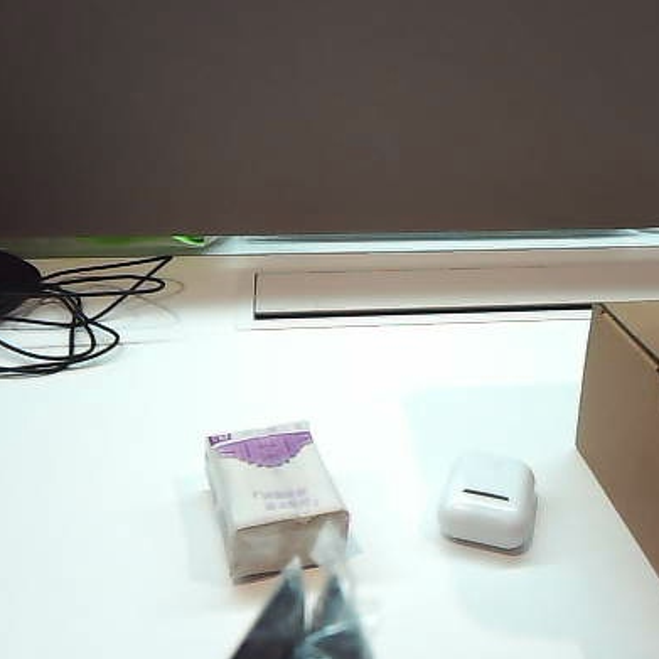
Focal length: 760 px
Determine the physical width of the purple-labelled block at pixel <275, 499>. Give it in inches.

2.1 in.

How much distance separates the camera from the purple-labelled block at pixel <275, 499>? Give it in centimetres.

33.8 cm.

